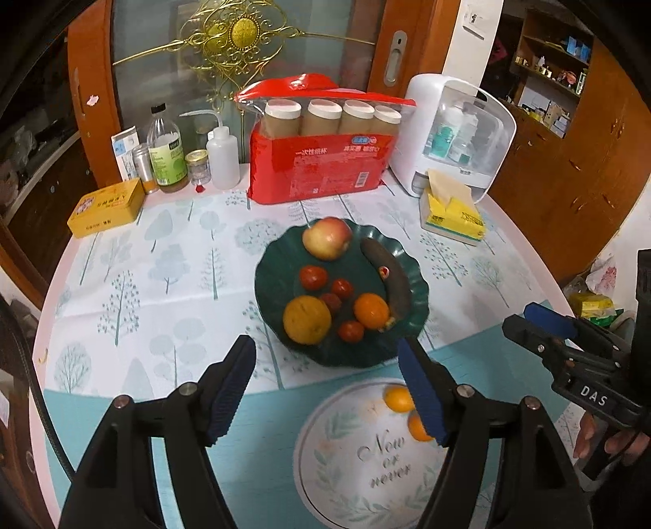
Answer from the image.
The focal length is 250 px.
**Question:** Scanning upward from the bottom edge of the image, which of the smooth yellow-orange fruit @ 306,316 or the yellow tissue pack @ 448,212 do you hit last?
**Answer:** the yellow tissue pack

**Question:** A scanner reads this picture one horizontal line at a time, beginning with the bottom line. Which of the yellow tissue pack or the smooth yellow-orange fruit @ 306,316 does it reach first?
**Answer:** the smooth yellow-orange fruit

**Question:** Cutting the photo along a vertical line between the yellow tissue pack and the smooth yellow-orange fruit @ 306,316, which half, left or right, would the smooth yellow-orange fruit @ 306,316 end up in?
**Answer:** left

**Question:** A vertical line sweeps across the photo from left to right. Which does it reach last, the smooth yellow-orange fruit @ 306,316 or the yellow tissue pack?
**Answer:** the yellow tissue pack

